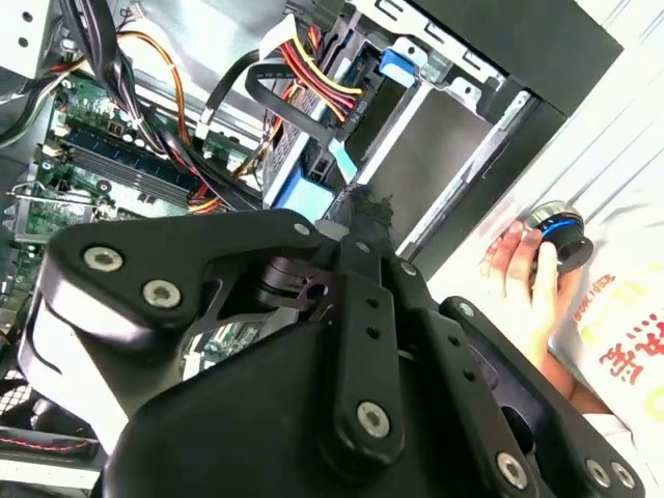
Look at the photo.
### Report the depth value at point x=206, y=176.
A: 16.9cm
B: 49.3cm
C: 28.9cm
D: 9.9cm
C

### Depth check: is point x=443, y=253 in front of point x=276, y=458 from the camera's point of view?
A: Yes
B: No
B

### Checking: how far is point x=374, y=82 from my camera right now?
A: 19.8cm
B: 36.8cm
A

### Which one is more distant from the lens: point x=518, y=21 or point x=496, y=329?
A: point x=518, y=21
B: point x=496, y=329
A

